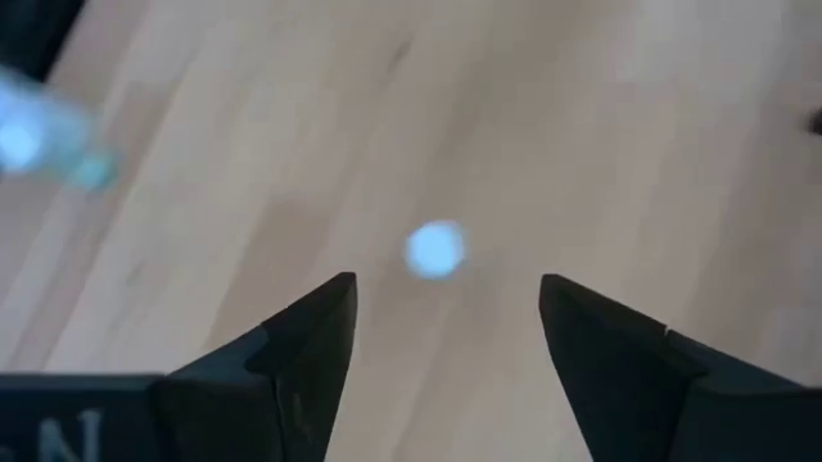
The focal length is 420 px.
Prompt: how much the gripper must go left-right, up-down and front-back for touching the bottle @ (46, 127)?
1: 23.8 cm left; 2.5 cm up; 16.3 cm forward
2: 23.8 cm left; 2.5 cm down; 16.3 cm forward
3: 23.8 cm right; 2.5 cm down; 16.3 cm forward
4: 23.8 cm right; 2.5 cm up; 16.3 cm forward
Response: 1

